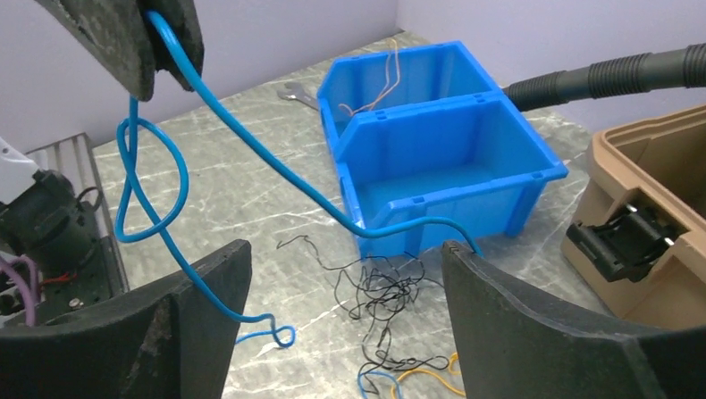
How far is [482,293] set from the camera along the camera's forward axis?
0.099 m

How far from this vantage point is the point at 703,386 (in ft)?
0.129

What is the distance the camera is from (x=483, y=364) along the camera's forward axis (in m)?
0.098

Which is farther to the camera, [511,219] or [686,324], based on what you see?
[511,219]

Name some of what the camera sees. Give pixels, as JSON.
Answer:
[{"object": "blue cable", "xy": [275, 162]}]

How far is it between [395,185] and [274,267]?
0.676 ft

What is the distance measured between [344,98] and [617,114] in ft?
1.389

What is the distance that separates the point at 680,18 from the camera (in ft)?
1.540

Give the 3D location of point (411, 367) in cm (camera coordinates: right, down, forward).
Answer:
(6.0, 17.3, 39.8)

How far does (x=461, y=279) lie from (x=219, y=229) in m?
0.473

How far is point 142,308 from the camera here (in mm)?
82

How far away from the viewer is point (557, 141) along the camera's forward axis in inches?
24.19

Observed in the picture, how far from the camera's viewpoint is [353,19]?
2.847 feet

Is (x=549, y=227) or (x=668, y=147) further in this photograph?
(x=549, y=227)

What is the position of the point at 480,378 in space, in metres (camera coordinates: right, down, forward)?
(0.034, 0.047, 0.102)

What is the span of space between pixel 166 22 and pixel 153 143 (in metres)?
0.692

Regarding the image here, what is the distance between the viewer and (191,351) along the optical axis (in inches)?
3.84

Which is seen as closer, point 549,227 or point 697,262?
point 697,262
